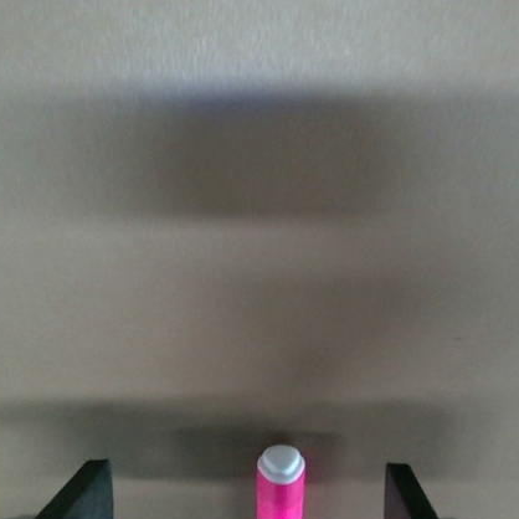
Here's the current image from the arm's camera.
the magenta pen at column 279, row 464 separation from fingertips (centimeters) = 1.3
